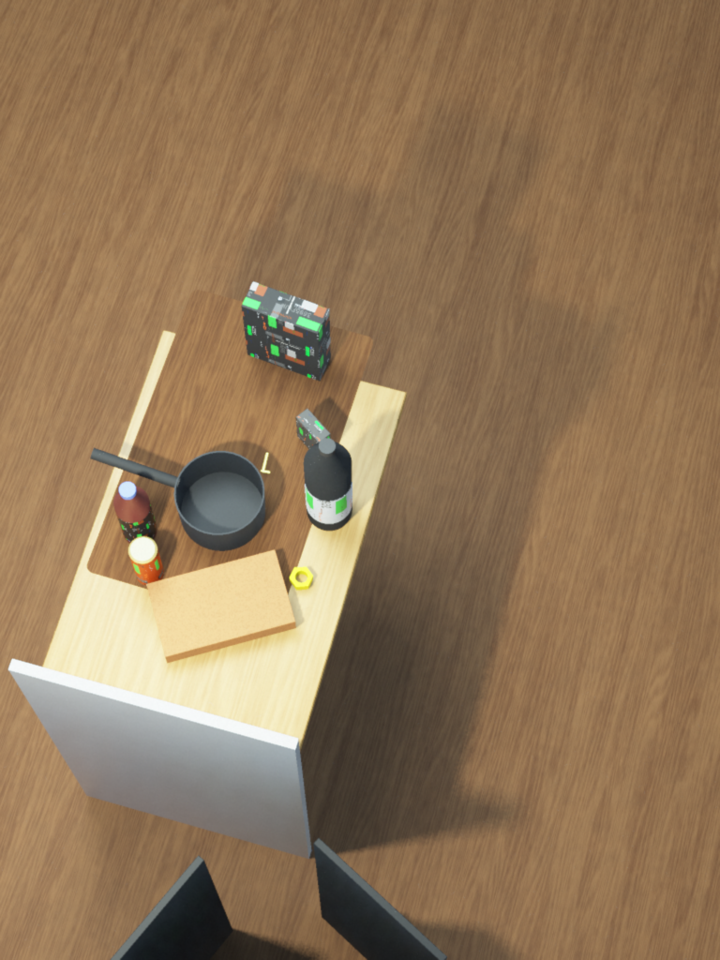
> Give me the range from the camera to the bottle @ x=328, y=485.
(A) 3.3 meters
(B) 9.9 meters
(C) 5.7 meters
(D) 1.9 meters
(A) 3.3 meters
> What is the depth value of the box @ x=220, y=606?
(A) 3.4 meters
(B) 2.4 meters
(A) 3.4 meters
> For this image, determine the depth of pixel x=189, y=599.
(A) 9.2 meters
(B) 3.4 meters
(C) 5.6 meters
(B) 3.4 meters
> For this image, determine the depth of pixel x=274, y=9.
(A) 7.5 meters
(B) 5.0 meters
(B) 5.0 meters
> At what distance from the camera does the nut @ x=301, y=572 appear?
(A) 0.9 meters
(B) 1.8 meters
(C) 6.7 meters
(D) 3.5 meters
(D) 3.5 meters
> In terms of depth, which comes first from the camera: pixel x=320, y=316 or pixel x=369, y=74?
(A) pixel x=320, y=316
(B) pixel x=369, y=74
(A) pixel x=320, y=316
